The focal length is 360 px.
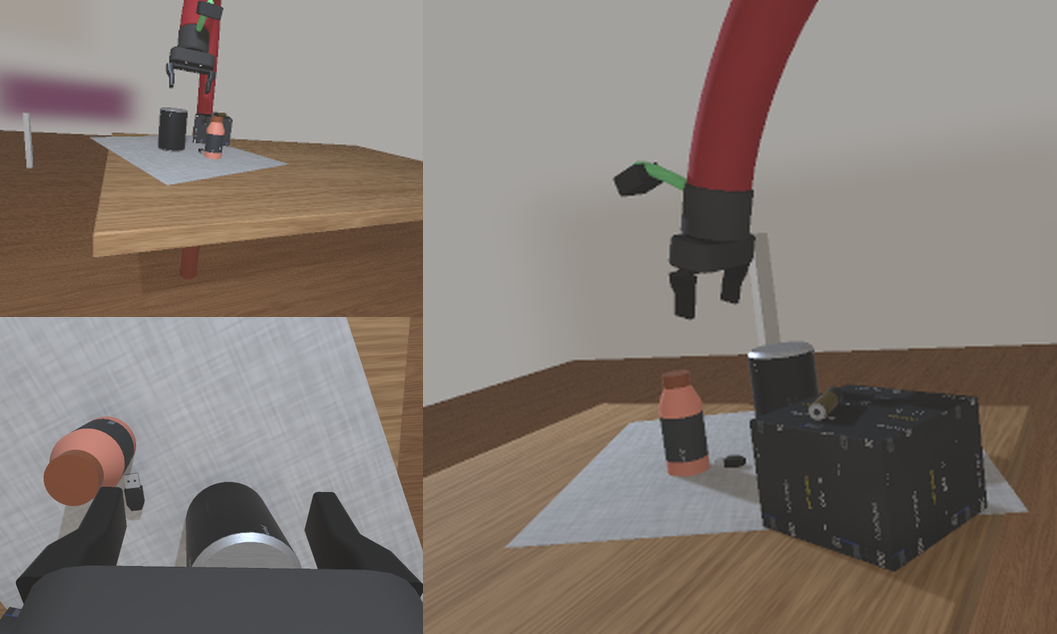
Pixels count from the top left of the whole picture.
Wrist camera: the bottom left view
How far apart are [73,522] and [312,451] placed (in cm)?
21.9

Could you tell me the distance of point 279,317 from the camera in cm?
28.3

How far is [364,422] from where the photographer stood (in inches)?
12.30

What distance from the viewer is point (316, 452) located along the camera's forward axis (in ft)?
1.039

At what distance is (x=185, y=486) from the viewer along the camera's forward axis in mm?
317

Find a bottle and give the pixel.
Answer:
[89,460]

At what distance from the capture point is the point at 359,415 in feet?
1.017

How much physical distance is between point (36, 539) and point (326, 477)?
10.39 inches

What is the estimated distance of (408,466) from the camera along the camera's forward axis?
1148 mm

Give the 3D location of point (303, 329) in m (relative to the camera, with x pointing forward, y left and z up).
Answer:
(0.287, -0.073, 0.116)

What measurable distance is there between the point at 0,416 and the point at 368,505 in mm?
325

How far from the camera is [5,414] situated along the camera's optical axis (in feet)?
0.946

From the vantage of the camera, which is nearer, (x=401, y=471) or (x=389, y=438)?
(x=389, y=438)

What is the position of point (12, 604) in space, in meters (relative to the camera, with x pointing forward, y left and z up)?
(0.337, 0.185, -0.120)

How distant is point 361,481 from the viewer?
1.075 feet

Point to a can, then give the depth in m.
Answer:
(234, 531), 0.220 m

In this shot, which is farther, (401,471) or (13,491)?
(401,471)

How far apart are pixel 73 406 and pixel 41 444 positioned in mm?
42

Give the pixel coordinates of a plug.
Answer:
[133,492]

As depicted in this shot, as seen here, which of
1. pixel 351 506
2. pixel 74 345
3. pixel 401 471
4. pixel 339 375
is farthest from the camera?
pixel 401 471
